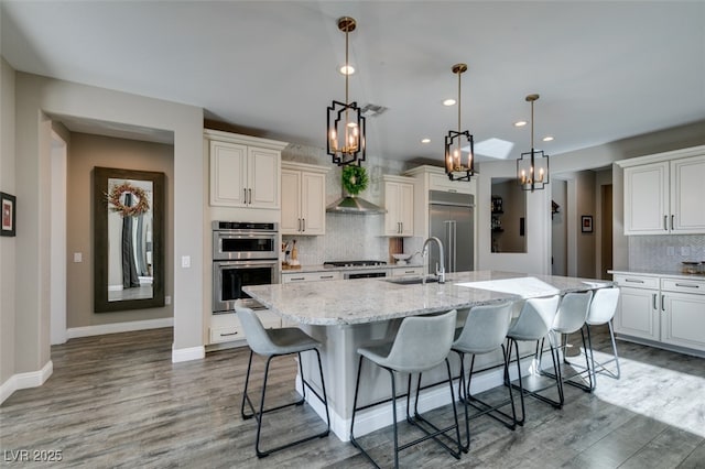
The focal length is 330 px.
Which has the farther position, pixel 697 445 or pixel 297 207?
pixel 297 207

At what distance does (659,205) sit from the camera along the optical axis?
13.8ft

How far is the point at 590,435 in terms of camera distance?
2.23m

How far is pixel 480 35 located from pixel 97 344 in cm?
526

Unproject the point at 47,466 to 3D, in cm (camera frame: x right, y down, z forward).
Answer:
(-177, 134, 192)

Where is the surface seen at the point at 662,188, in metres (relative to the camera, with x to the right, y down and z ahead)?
(3.90, -0.58, 4.17)

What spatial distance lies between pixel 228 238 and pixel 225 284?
54cm

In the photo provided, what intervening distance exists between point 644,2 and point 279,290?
10.1ft

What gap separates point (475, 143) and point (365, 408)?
4.11 metres

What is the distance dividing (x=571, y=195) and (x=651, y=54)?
192 inches

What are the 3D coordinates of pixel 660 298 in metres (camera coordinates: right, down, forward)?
(3.73, 0.78, 4.01)

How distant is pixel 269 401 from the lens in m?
2.68

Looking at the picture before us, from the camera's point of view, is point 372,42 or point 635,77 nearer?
point 372,42

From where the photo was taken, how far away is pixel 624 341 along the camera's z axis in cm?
432

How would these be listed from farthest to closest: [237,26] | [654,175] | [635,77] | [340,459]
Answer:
1. [654,175]
2. [635,77]
3. [237,26]
4. [340,459]

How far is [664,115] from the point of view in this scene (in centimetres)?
384

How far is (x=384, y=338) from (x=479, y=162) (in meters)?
4.82

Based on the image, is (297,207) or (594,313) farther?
(297,207)

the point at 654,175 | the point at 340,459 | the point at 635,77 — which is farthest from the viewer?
the point at 654,175

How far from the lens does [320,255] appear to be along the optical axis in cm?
534

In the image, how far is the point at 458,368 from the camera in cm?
272

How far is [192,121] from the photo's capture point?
3643 millimetres

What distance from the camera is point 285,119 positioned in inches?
162
